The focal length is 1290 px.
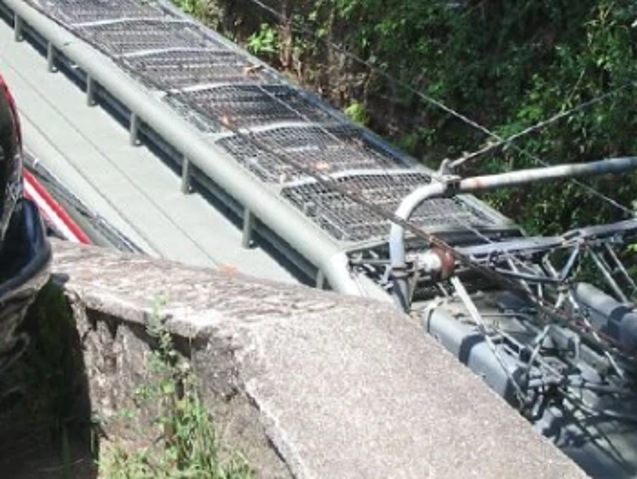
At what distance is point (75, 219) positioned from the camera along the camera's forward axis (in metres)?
6.68

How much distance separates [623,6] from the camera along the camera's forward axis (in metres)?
9.07

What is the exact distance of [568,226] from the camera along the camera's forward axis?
9.29 meters

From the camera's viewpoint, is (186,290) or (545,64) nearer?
(186,290)

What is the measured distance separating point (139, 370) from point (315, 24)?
27.3 feet

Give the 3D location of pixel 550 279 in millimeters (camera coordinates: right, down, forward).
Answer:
(981, 167, 5504)

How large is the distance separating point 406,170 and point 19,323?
368 cm

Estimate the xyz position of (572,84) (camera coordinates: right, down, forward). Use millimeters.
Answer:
(1837, -1120, 9328)

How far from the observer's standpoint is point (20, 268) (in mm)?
3782

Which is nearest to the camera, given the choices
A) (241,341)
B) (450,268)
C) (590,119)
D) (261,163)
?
(241,341)

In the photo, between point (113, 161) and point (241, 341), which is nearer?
point (241, 341)

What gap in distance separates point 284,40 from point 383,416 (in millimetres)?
9170

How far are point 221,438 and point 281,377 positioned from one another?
0.95 ft

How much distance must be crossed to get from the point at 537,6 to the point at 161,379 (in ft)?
21.7

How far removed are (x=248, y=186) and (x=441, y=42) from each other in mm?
4447

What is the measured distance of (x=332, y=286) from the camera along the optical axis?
5826 millimetres

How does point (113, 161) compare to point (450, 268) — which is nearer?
point (450, 268)

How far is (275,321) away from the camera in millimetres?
3795

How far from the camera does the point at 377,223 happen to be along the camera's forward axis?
631 cm

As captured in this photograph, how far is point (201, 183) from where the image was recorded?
6885 millimetres

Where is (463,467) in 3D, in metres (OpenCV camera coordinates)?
(0.38, 0.60, 3.46)

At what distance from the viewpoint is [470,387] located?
3.82 meters

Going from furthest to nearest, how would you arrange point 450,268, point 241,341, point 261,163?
1. point 261,163
2. point 450,268
3. point 241,341
